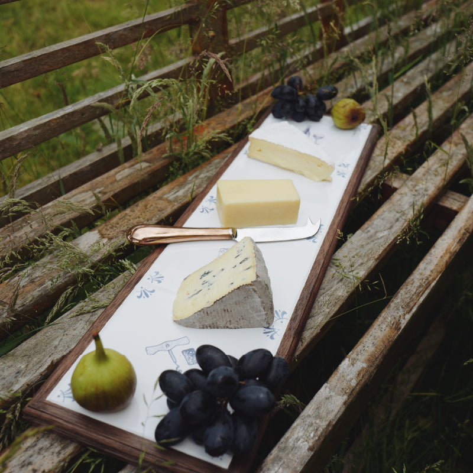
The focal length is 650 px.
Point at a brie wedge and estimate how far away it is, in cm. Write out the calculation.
Location: (290, 151)
Opposite edges: (251, 133), (333, 170)
Apparent size = √((333 - 251)² + (170 - 133)²) = 90 px
Real size ≈ 11.6 cm
Depth = focal length · real size / apparent size = 650 · 11.6 / 90 = 83.8 cm
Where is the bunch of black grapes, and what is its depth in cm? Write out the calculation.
Location: (217, 397)
Opposite edges: (154, 436), (287, 363)
Apparent size = √((287 - 154)² + (436 - 363)²) = 152 px
Real size ≈ 12.7 cm
Depth = focal length · real size / apparent size = 650 · 12.7 / 152 = 54.3 cm
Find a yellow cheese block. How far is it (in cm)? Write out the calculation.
Location: (256, 202)
Opposite edges: (217, 202), (300, 202)
Apparent size = 300 - 217 = 83 px
Real size ≈ 9.5 cm
Depth = focal length · real size / apparent size = 650 · 9.5 / 83 = 74.4 cm
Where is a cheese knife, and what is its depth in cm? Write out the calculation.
Location: (219, 234)
Opposite edges: (126, 234), (318, 230)
Apparent size = √((318 - 126)² + (234 - 230)²) = 192 px
Real size ≈ 21.6 cm
Depth = focal length · real size / apparent size = 650 · 21.6 / 192 = 73.1 cm
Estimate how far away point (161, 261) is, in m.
0.718
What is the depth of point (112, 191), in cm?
85.4
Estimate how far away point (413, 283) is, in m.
0.739
